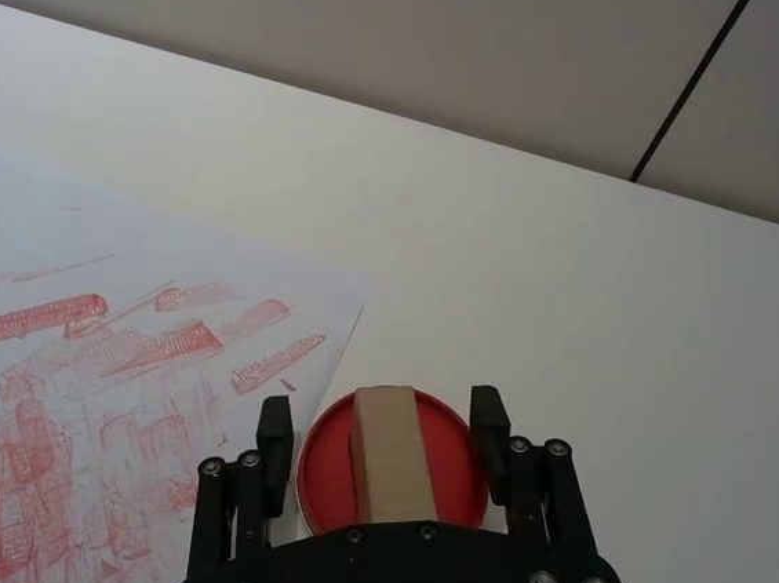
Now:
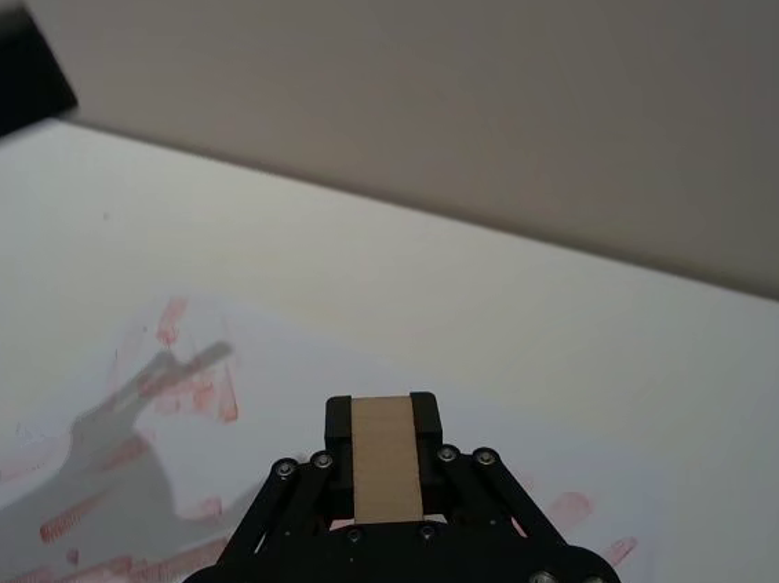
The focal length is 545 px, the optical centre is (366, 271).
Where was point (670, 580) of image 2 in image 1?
[349, 368]
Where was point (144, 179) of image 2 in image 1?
out of view
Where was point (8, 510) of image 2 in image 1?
out of view
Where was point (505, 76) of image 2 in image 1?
out of view
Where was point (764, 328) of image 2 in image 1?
[479, 167]
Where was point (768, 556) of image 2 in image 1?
[440, 343]
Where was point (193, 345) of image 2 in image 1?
out of view
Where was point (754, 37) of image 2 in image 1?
out of view
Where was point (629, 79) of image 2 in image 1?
out of view
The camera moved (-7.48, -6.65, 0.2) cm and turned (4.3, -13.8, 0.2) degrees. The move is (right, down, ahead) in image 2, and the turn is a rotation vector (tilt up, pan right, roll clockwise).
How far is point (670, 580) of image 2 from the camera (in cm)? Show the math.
In image 1: (349, 368)
Lens distortion: small
Without the rotation = (349, 368) rotated by (-4.3, 13.8, -0.2) degrees = (483, 414)
Shift in x = 483 − 670 = -187 px
Pixels from centre = 483 − 366 = 117 px
Depth = (focal length × move right − pixels from centre × move ahead) ÷ shift = (545 × (-7.48) − 117 × 0.2) ÷ (-187) = (-4076.6 − 23.4) ÷ (-187) = -4100 ÷ (-187) = 21.9 cm
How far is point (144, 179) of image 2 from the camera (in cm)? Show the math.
In image 1: out of view, so can't triangulate
Depth by eye ≈ 41.0 cm
